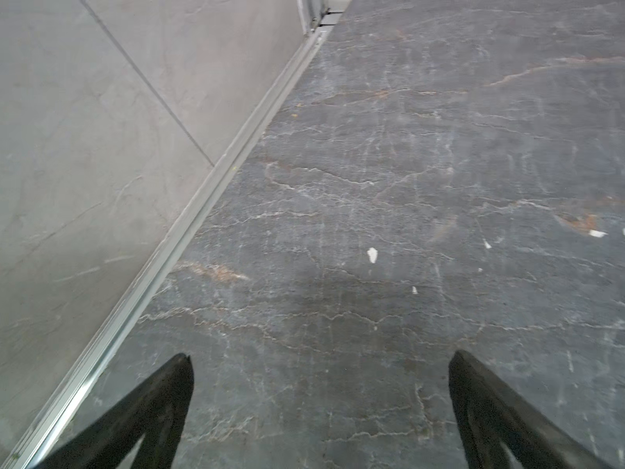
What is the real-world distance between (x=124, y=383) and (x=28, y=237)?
0.130 m

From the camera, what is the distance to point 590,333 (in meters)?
0.129

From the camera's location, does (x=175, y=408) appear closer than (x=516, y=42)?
Yes

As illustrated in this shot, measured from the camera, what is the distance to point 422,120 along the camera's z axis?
0.220m

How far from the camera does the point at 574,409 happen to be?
119 mm

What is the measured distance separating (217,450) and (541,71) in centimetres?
34.8

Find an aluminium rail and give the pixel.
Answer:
[190,227]

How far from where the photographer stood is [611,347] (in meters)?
0.125

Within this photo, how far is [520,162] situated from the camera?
0.179 m

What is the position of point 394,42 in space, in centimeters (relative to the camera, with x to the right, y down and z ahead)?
(9.3, -20.1, 28.2)

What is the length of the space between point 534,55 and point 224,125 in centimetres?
33.0

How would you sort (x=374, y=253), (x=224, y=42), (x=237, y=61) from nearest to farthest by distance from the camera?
(x=374, y=253), (x=224, y=42), (x=237, y=61)

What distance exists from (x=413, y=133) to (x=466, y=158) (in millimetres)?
46

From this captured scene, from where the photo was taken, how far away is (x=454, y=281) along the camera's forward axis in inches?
6.17

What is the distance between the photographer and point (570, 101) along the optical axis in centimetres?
18.9

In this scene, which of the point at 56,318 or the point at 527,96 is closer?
the point at 527,96

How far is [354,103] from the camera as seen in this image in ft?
0.826

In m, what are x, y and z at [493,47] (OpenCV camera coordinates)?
(0.173, -0.167, 0.237)
